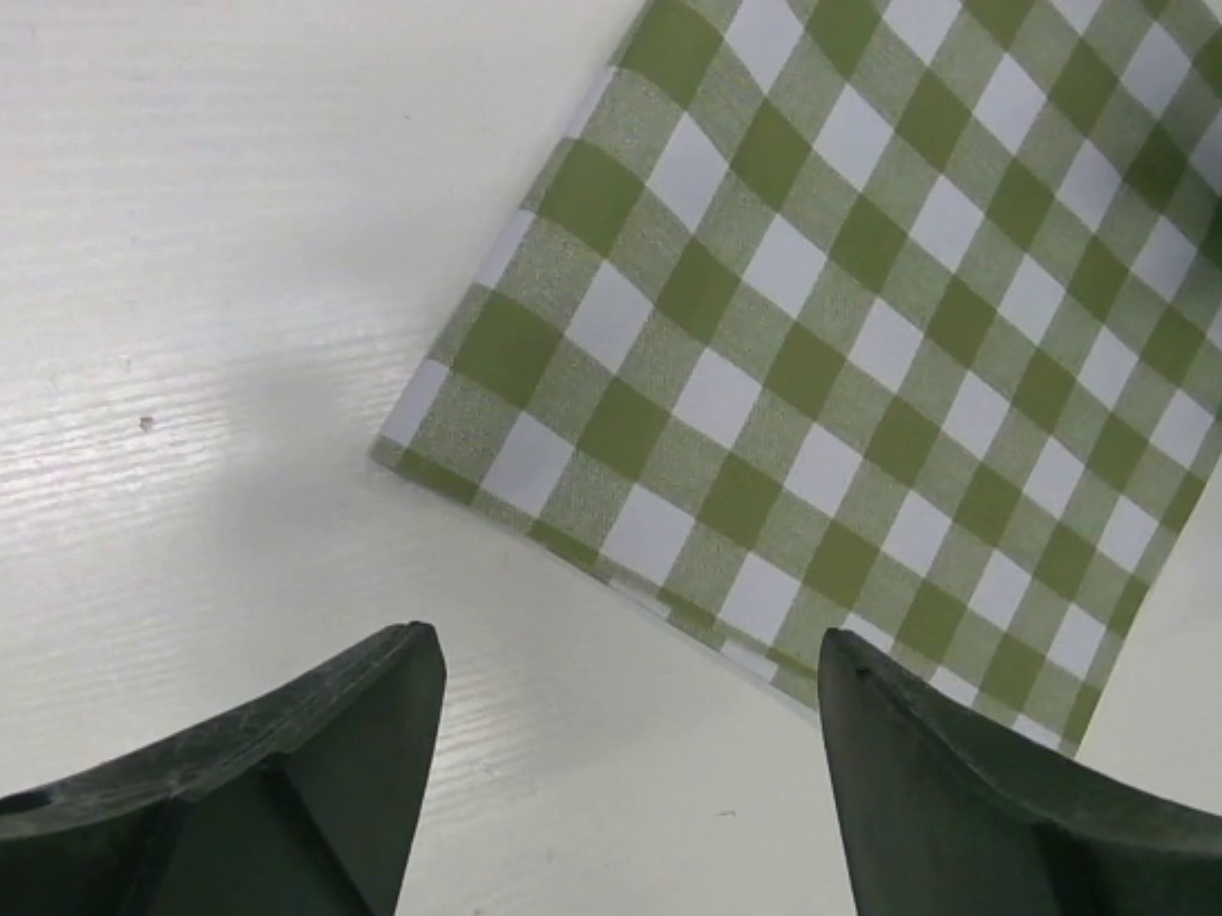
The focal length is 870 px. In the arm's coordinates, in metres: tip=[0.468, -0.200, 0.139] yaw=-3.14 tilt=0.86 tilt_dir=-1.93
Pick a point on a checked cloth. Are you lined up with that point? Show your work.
Checked cloth: at (874, 313)
Going straight down, the gripper lands at: (481, 564)
Gap right in the picture ≈ 0.132 m
Gap up in the picture ≈ 0.081 m
Picture right, in the arm's axes = (cos(yaw), sin(yaw)) = (cos(-3.14), sin(-3.14)) = (-1.000, -0.002)
Picture up, in the arm's axes = (-sin(yaw), cos(yaw)) = (0.002, -1.000)
Move = gap right × picture right + gap up × picture up = 0.132 × (-1.000, -0.002) + 0.081 × (0.002, -1.000) = (-0.132, -0.081) m
New position = tip + move = (0.468, -0.200) + (-0.132, -0.081) = (0.336, -0.281) m
Distance to move = √((-0.132)² + (-0.081)²) = 0.155 m
Lined up (within 0.02 m)? 0.155 ≥ 0.02, so no
